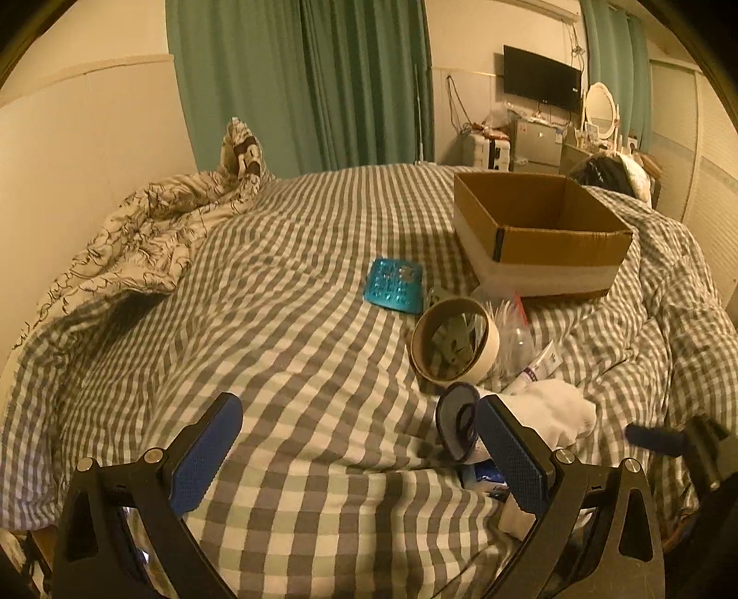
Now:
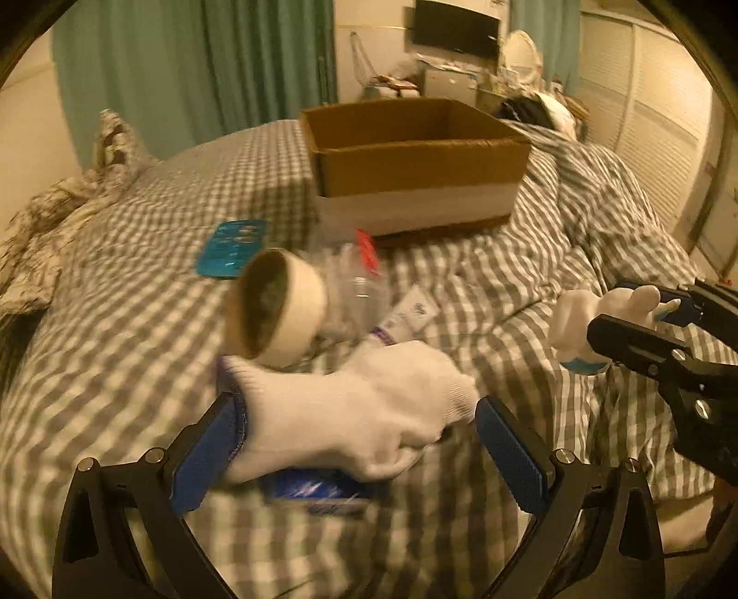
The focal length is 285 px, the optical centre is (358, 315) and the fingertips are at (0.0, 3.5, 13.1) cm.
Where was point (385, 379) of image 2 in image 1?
[551, 400]
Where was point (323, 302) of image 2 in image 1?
[497, 345]
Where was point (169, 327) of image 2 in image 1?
[373, 346]
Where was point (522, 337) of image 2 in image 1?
[616, 385]
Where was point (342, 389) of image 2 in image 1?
[530, 405]
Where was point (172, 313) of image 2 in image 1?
[371, 334]
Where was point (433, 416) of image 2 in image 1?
[574, 425]
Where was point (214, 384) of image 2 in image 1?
[425, 399]
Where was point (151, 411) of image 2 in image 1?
[383, 414]
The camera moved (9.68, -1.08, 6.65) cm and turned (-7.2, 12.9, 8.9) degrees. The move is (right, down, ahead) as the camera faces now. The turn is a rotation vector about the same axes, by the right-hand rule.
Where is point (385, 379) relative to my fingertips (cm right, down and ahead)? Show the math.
In image 1: (551, 400)
Lens distortion: too large to triangulate
Estimated depth ≈ 13.1 cm
Right of the camera = (x - centre x) × depth / focal length = (385 - 358) × 13.1 / 285 = 1.2 cm
Down from the camera = (y - centre y) × depth / focal length = (379 - 315) × 13.1 / 285 = 2.9 cm
Offset = (right, down, depth) - fingertips = (1.2, 2.9, 13.1) - (0.0, 3.5, 13.1) = (1.2, -0.6, 0.0) cm
Between the fingers? yes
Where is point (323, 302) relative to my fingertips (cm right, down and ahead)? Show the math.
In image 1: (497, 345)
Lens distortion: too large to triangulate
Estimated depth ≈ 19.6 cm
Right of the camera = (x - centre x) × depth / focal length = (323 - 358) × 19.6 / 285 = -2.4 cm
Down from the camera = (y - centre y) × depth / focal length = (302 - 315) × 19.6 / 285 = -0.9 cm
Offset = (right, down, depth) - fingertips = (-2.4, -0.9, 19.6) - (0.0, 3.5, 13.1) = (-2.4, -4.4, 6.5) cm
Between the fingers? no
